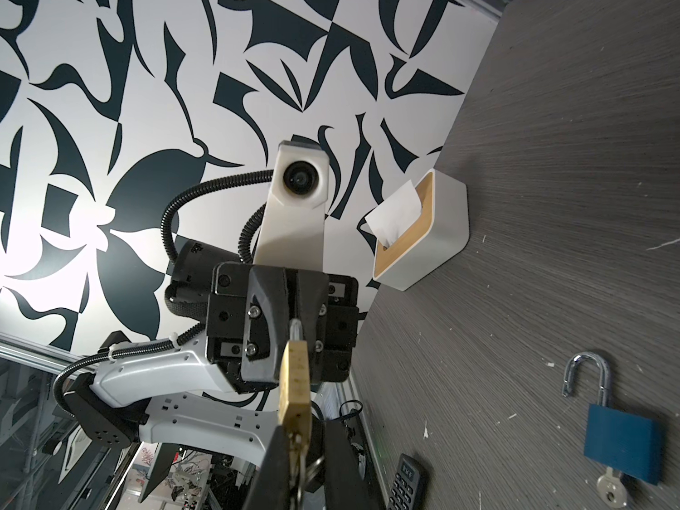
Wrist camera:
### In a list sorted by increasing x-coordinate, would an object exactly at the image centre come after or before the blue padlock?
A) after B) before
B)

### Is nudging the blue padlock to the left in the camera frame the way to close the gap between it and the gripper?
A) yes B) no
A)

